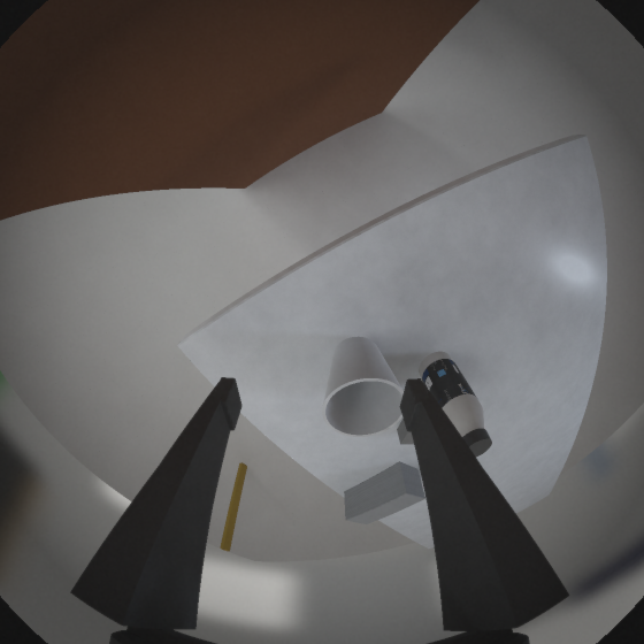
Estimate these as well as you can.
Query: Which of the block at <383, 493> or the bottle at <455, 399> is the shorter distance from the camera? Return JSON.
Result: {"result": "bottle"}
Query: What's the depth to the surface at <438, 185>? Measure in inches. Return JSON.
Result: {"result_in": 35.5}
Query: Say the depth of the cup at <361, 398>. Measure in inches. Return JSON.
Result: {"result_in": 10.7}
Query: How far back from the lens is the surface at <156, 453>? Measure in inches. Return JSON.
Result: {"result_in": 71.4}
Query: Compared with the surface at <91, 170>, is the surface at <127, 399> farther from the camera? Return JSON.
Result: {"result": true}
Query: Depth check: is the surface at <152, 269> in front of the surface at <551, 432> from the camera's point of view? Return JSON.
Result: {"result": false}
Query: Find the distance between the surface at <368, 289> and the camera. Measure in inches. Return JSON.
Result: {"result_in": 10.1}
